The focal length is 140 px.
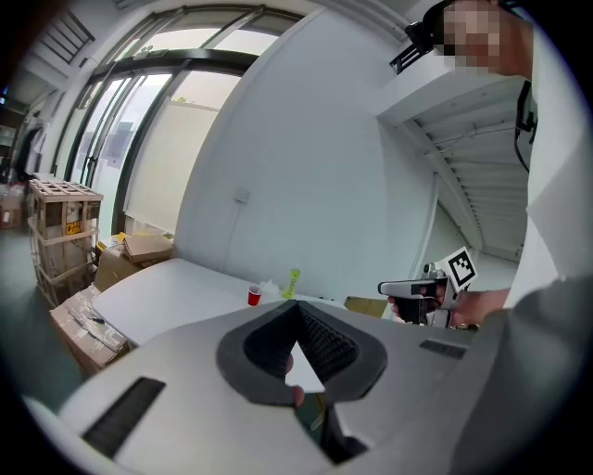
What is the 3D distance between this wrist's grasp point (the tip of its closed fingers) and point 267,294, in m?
0.669

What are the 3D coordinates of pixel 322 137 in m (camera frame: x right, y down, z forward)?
(0.192, -0.734, 0.905)

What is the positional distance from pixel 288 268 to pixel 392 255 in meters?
1.046

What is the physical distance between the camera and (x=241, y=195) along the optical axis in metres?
0.824

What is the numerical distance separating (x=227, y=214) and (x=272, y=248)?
1.212ft

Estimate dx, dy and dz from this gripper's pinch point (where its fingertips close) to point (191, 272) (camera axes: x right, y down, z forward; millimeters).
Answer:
(-596, 146, 549)

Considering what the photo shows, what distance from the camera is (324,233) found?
100.9 centimetres

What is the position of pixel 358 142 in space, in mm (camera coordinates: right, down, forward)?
(506, -781, 978)

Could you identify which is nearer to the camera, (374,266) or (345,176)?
(345,176)

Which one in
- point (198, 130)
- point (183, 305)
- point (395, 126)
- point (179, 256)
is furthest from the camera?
point (395, 126)

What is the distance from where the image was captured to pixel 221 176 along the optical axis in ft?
2.594

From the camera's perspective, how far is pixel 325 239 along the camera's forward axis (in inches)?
40.06

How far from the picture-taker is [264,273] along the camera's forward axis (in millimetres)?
944

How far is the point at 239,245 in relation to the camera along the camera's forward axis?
881mm

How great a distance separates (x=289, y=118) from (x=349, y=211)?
825 mm

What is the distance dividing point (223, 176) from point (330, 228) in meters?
0.813

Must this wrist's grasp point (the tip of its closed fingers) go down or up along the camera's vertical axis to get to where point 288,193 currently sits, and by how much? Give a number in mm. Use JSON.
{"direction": "up", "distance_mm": 341}

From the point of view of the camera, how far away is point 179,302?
0.422 metres

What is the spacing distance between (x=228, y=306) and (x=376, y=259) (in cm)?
121.9

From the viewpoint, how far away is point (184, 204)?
0.746 meters

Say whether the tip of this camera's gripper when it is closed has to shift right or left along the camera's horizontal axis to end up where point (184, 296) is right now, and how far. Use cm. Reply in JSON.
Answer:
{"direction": "left", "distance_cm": 48.1}

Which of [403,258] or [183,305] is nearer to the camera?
[183,305]

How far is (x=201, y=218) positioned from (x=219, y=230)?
141 mm

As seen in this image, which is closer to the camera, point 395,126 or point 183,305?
point 183,305

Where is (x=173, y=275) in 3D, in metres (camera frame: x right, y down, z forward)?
(-0.626, 0.196, 0.563)

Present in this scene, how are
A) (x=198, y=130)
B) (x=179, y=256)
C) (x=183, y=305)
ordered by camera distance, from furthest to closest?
(x=198, y=130), (x=179, y=256), (x=183, y=305)

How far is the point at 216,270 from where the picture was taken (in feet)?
2.831
